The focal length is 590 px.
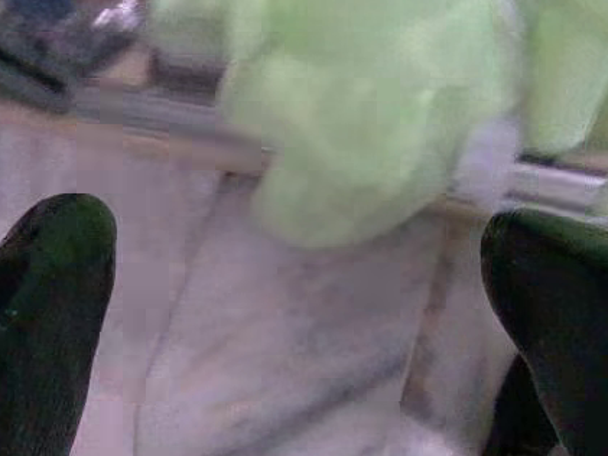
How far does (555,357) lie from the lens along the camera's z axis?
87 mm

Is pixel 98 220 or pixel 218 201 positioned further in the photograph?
pixel 218 201

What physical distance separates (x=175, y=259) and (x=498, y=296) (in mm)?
671

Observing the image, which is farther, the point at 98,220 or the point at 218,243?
the point at 218,243

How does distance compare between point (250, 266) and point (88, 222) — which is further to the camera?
point (250, 266)

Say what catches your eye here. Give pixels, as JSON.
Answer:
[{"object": "green cloth", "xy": [377, 36]}]

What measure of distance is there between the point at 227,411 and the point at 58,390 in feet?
2.235

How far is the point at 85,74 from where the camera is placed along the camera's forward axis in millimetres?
653

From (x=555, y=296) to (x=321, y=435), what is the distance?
2.146ft

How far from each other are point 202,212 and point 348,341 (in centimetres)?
23.7

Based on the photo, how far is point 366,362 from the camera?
0.686 m

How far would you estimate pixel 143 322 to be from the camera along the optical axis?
74.8cm

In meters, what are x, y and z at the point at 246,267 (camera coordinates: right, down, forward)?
(-0.072, 0.048, 0.722)

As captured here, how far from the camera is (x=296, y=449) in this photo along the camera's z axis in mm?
703

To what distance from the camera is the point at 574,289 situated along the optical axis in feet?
0.265

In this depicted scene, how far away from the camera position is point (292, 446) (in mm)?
705

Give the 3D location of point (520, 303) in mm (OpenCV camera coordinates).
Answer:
(34, 12, 96)

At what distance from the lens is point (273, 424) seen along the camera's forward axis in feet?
2.332
